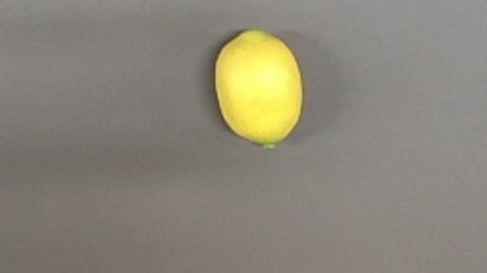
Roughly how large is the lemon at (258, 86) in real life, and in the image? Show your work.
True span ≈ 8.2 cm
Edges: (258, 31), (258, 143)
Span in the image = 143 - 31 = 112 px
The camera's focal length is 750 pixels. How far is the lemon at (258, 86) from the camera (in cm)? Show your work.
Depth = focal length × true span / span in the image = 750 × 8.2 / 112 = 54.9 cm
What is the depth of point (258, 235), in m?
0.618
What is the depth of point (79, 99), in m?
0.595
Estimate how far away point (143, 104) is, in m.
0.594
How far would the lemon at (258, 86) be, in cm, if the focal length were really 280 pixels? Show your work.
Depth = focal length × true span / span in the image = 280 × 8.2 / 112 = 20.5 cm
